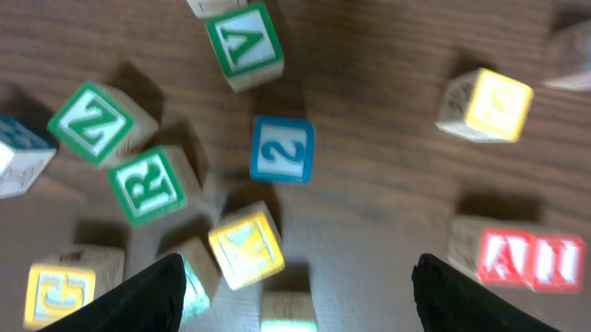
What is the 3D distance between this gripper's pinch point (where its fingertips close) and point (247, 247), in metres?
0.06

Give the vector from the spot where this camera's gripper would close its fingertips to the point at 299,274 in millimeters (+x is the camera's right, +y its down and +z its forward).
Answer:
(2, 32, 88)

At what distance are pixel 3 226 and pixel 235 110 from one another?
0.14 m

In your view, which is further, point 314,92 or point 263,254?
point 314,92

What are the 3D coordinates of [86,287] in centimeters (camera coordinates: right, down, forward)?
(-10.2, 5.8, 14.3)

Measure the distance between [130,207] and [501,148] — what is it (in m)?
0.22

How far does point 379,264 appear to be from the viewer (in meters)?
0.19

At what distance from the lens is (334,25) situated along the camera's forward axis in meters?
0.17

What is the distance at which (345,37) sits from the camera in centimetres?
17.5

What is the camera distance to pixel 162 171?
0.14m

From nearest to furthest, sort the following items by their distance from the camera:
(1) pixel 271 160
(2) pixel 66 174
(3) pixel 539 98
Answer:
(1) pixel 271 160 → (2) pixel 66 174 → (3) pixel 539 98

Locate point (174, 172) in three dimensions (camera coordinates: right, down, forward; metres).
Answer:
(-0.059, 0.003, 0.143)

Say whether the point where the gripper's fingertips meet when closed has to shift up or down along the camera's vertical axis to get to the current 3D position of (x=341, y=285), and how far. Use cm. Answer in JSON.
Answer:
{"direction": "down", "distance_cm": 4.0}

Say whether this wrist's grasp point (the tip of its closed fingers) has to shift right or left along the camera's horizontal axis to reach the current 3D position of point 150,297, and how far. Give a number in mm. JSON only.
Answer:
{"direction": "left", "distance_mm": 36}

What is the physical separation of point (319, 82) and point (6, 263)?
20.5 cm

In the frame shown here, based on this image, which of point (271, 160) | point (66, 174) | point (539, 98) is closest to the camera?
point (271, 160)

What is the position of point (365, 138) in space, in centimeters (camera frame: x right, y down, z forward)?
(4.0, -1.7, 18.0)

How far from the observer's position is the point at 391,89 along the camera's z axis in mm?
179

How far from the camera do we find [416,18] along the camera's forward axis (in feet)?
0.58

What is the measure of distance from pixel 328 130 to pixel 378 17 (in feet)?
0.24

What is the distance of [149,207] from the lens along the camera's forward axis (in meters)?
0.14

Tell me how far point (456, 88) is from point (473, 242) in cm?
8.7

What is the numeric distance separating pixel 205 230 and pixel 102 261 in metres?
0.05

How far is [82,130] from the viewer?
0.14 m

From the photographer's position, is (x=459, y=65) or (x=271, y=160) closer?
(x=271, y=160)

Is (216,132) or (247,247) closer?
(247,247)

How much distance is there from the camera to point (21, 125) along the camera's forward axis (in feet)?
0.52
